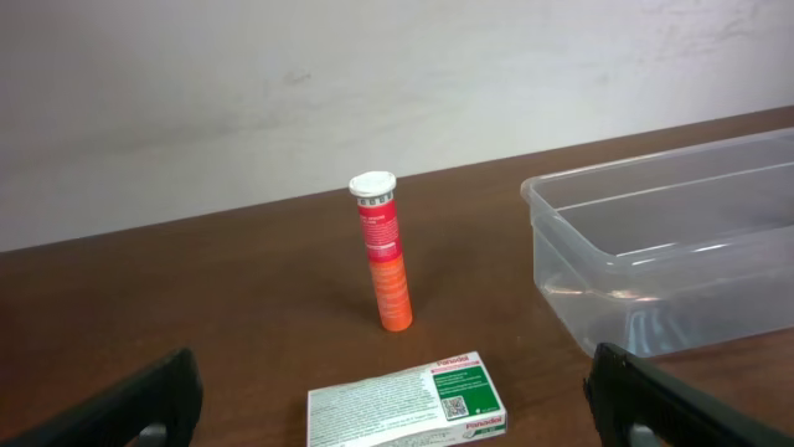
(1) Hey, is the tube @ (386, 260) more than 53 cm away from the gripper's fingertips if you measure in a straight line? Reply YES or NO.
Solution: NO
(2) Is the box @ (398, 427) at a distance of at most 30 cm from the gripper's fingertips, in a straight line? Reply YES or NO.
Solution: YES
